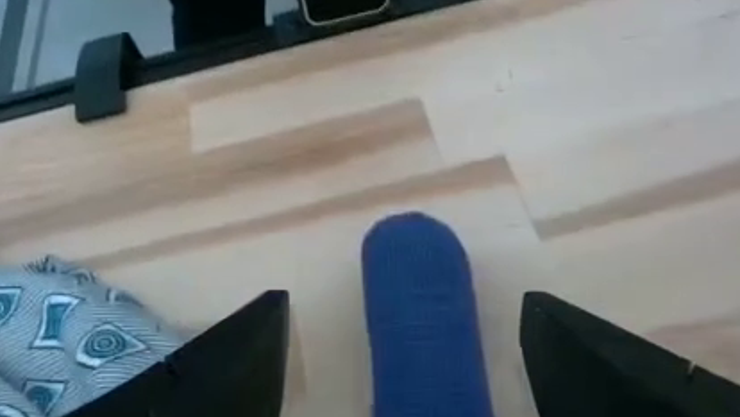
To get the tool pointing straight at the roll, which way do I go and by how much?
1.4 centimeters to the right, 5.0 centimeters down
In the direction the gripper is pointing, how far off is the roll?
approximately 5.1 centimeters
